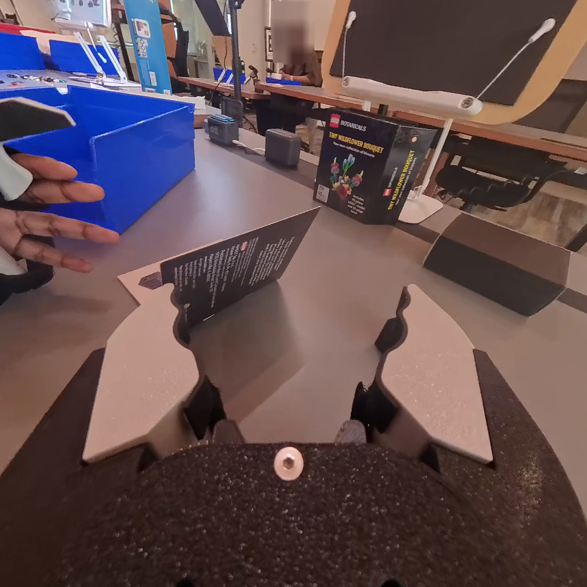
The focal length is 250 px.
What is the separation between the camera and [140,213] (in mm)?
322

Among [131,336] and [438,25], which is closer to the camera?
[131,336]

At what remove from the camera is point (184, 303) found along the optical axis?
172mm

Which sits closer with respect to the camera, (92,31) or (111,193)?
(111,193)

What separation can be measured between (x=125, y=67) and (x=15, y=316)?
5.02m

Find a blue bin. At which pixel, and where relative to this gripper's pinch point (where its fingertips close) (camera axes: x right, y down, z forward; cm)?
(143, 152), offset (-18.1, -16.3, 15.5)

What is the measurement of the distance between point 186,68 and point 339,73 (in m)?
4.50

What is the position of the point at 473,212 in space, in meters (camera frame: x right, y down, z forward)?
(1.749, -0.787, 2.398)

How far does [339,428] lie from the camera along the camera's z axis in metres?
0.16

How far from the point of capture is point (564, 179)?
3.651 feet

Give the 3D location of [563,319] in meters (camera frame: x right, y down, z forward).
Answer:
(0.297, 0.029, 0.271)

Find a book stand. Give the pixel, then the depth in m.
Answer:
(444, 47), 0.328 m

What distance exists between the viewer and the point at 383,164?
33.2 cm

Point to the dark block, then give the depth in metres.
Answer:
(498, 270), 0.263 metres

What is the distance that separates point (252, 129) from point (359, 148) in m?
2.68

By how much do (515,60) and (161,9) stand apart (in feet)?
15.53

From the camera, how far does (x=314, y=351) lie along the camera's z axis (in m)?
0.20

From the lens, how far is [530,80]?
11.57 inches

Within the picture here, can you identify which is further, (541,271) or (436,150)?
(436,150)

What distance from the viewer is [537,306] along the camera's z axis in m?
0.26
